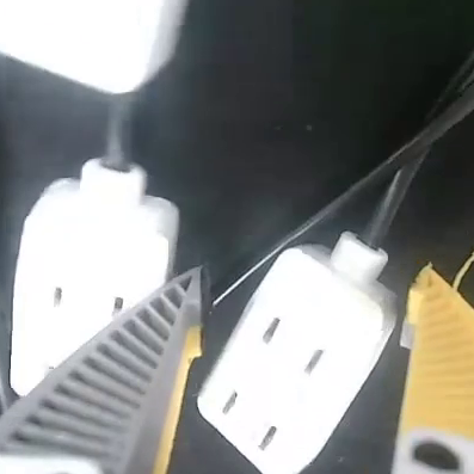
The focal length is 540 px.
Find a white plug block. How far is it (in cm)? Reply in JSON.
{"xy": [309, 338], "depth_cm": 12.9}
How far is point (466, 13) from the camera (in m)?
0.11
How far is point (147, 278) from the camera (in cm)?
12.4
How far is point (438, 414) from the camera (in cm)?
8.5
